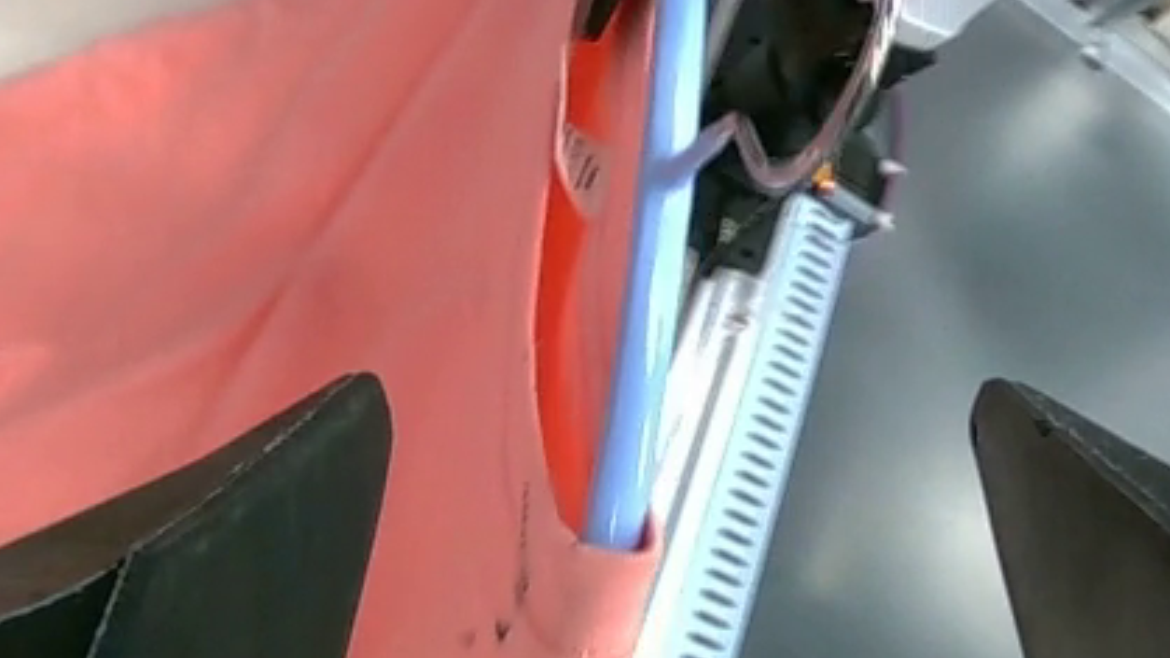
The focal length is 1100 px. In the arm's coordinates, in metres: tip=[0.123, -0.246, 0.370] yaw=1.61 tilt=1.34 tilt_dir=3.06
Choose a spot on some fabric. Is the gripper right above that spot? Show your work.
Fabric: at (79, 270)
Where the gripper would land: (533, 501)
Error right in the picture: about -0.100 m
Error up in the picture: about 0.129 m
Picture right, in the arm's axes = (cos(yaw), sin(yaw)) = (cos(1.61), sin(1.61)) = (-0.039, 0.999)
Picture up, in the arm's axes = (-sin(yaw), cos(yaw)) = (-0.999, -0.039)
Move = error right * picture right + error up * picture up = -0.100 * (-0.039, 0.999) + 0.129 * (-0.999, -0.039) = (-0.125, -0.105) m
New position = tip + move = (0.123, -0.246) + (-0.125, -0.105) = (-0.002, -0.351) m
Length of the move = sqrt((-0.125)^2 + (-0.105)^2) = 0.163 m
Lined up (within 0.02 m)? 0.163 >= 0.02, so no
